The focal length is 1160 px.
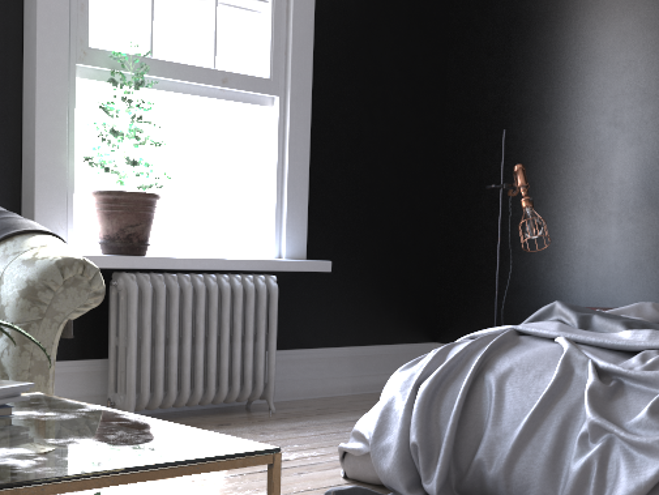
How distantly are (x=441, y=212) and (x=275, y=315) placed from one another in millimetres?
1997

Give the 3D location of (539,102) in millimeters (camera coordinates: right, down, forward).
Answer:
(1416, -977, 7805)

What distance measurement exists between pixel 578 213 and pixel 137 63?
293 cm

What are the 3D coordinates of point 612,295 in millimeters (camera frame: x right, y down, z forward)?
(1819, 304, 7314)

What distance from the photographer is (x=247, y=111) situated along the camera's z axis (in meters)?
7.63

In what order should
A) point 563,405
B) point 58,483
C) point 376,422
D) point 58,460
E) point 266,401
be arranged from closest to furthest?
point 58,483, point 58,460, point 563,405, point 376,422, point 266,401

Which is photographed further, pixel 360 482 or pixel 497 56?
pixel 497 56

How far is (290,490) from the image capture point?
189 inches

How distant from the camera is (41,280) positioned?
4.50 metres

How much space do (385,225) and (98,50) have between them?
245 cm

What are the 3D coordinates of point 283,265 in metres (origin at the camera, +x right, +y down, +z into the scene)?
(-0.27, 0.11, 7.08)

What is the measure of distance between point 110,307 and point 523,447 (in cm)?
293

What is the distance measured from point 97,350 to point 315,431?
4.27ft

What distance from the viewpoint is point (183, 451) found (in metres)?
2.61

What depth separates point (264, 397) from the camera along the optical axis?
22.8 feet

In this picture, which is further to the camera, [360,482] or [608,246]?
[608,246]

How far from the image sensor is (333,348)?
777 cm

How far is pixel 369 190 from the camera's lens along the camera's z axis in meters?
7.96

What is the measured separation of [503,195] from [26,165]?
3275 millimetres

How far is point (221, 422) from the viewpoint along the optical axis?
6.53m

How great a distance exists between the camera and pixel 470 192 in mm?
8235

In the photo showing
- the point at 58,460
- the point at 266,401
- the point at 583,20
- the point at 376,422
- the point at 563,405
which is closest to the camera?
the point at 58,460
